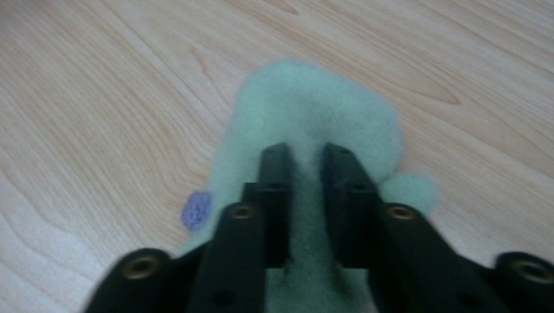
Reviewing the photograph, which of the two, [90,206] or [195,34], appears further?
[195,34]

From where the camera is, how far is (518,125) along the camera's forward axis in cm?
13.2

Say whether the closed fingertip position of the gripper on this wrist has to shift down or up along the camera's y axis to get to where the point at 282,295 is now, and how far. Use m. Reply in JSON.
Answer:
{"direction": "down", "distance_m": 0.031}

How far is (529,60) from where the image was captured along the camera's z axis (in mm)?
149

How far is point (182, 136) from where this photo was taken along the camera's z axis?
12.7 centimetres

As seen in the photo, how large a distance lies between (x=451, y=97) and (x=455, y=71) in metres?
0.018

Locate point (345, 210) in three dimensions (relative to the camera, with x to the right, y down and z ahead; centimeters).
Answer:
(1.6, 1.3, 6.7)

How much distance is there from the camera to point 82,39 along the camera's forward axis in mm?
150

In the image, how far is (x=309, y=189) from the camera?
0.293 feet

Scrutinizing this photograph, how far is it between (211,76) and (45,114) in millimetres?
78

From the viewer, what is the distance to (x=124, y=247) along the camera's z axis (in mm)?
107

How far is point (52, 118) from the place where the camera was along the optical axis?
130mm

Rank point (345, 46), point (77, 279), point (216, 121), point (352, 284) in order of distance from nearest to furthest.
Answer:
1. point (352, 284)
2. point (77, 279)
3. point (216, 121)
4. point (345, 46)

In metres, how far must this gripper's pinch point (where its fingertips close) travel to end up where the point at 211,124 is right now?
0.047

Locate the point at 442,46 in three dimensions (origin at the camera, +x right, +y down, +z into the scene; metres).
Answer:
(0.090, -0.060, 0.153)

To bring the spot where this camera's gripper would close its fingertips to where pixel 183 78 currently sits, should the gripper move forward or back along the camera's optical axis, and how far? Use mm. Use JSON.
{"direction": "forward", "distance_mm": 28}

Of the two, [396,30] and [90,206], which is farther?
[396,30]

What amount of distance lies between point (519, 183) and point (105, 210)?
173 millimetres

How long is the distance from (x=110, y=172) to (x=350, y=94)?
0.337 ft

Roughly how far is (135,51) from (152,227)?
0.094 metres

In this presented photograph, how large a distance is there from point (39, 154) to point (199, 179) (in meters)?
0.071

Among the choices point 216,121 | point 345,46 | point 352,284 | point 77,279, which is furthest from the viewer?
point 345,46

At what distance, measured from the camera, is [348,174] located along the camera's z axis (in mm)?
72

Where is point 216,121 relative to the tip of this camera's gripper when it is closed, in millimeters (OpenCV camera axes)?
(-36, -22, 18)

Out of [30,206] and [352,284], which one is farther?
[30,206]

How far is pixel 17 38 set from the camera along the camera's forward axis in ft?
0.492

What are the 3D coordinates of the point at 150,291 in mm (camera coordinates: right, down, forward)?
(-21, 23, 47)
